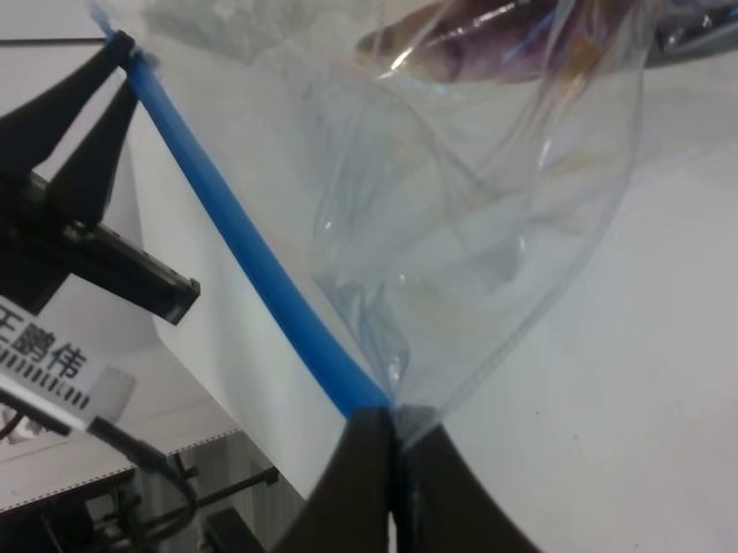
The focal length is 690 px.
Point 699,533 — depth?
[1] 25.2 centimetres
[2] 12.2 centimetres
[1]
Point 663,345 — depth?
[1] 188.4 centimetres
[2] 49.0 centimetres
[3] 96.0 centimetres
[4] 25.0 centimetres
[4]
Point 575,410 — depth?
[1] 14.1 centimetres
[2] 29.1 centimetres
[2]
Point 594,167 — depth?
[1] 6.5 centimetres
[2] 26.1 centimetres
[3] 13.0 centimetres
[2]
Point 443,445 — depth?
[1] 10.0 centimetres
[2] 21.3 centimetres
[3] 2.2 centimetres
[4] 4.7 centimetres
[1]
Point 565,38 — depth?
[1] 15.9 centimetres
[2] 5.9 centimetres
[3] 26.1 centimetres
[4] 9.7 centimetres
[3]
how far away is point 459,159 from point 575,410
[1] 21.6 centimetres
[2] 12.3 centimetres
[2]
